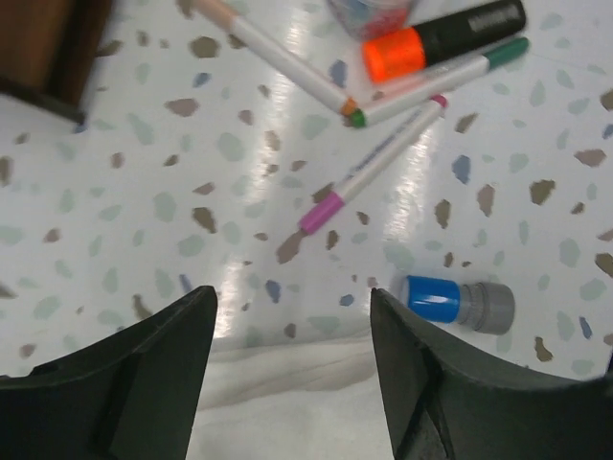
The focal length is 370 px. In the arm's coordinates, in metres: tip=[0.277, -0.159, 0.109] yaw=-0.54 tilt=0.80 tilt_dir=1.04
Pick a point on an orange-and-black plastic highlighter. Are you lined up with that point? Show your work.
Orange-and-black plastic highlighter: pixel (409, 50)
Where the gripper would land if it went straight down: (299, 263)
Error right in the image: about 0.068 m
Error up in the image: about 0.134 m
Image right, in the arm's axes = (cos(yaw), sin(yaw)) = (cos(-0.54), sin(-0.54)) = (0.858, -0.514)
Image up, in the arm's axes = (-sin(yaw), cos(yaw)) = (0.514, 0.858)
Move = error right * image right + error up * image up = 0.068 * (0.858, -0.514) + 0.134 * (0.514, 0.858) = (0.127, 0.080) m
Target = tip + move = (0.277, -0.159) + (0.127, 0.080) = (0.404, -0.079) m
Distance to move = sqrt(0.127^2 + 0.080^2) = 0.150 m
Lined up (within 0.02 m)? 0.150 >= 0.02, so no
